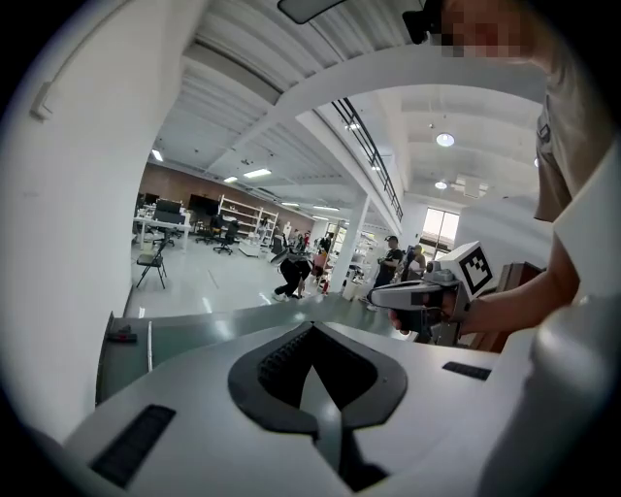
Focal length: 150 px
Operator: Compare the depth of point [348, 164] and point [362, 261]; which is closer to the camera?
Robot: Point [348, 164].
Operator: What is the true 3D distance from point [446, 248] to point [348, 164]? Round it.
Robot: Approx. 23 feet.
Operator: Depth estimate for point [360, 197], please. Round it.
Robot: Approx. 11 feet.
